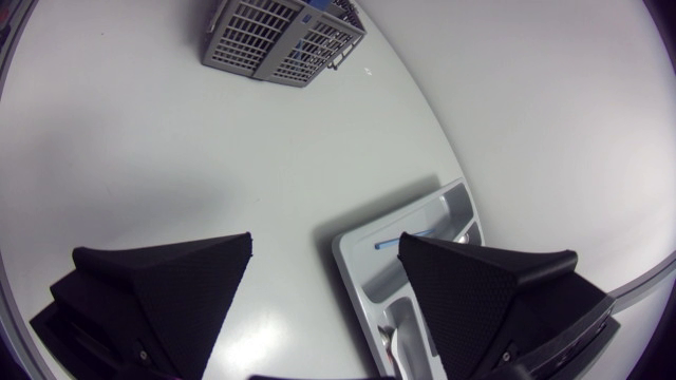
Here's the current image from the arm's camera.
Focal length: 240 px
(1) Work out how far the surface at <405, 298> is from the camera's viewpoint. Use mm. Reply in plain English.
Solution: The surface at <405, 298> sits about 242 millimeters away.
(2) Which one is more in the foreground, the surface at <351, 192> or the surface at <315, 58>? Reply in plain English.
Solution: Going with the surface at <315, 58>.
(3) How far apart are the surface at <315, 58> and the surface at <405, 298> in real space, point to point (mm)? Reply in plain English.
Solution: It's about 296 millimeters.
(4) What's the depth of the surface at <227, 299> in this frame (mm)? Reply in plain English.
Solution: The depth is 75 millimeters.
(5) Judge whether the surface at <258, 156> lies more than 400 millimeters away from the camera.
Solution: Nope
(6) does the camera sit more than 110 millimeters from the surface at <270, 115>
Solution: Yep
